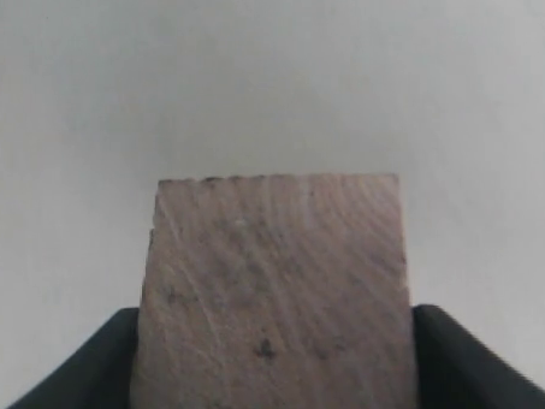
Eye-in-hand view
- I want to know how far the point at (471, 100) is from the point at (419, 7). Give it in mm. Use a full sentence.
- The straight-line distance between the point at (471, 100) and the point at (419, 7) is 42 millimeters.
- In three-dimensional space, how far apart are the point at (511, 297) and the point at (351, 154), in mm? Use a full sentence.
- The 3D distance between the point at (511, 297) and the point at (351, 154) comes to 63 millimeters.
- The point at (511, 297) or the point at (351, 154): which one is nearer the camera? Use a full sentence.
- In this photo, of the point at (511, 297) and the point at (351, 154), the one closer to the camera is the point at (511, 297).
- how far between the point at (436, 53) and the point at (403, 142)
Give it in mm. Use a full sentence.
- In the real scene, the point at (436, 53) and the point at (403, 142) are separated by 37 millimeters, point to point.
